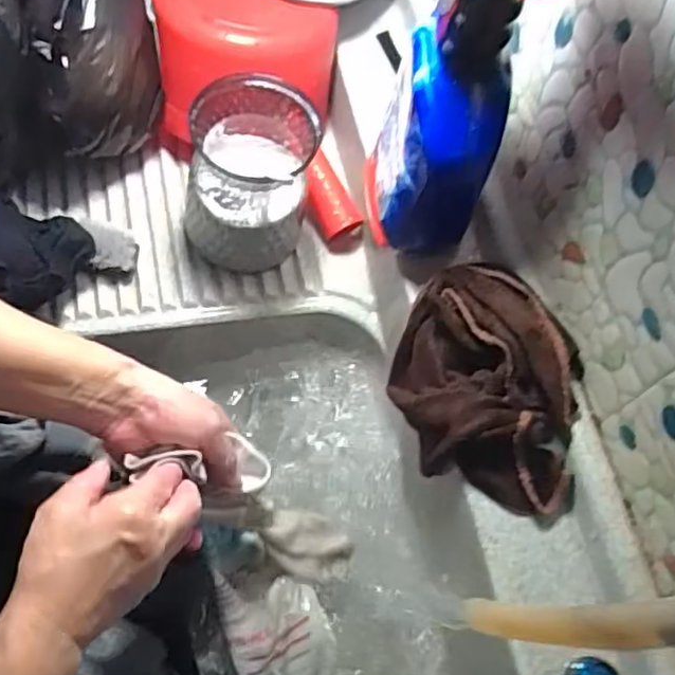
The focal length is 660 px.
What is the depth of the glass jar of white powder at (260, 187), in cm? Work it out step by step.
Endpoints: (252, 77), (252, 274)
Actual size ≈ 16.8 cm
Size in the image = 274 - 77 = 197 px
Depth = focal length · actual size / size in the image = 660 · 16.8 / 197 = 56.3 cm
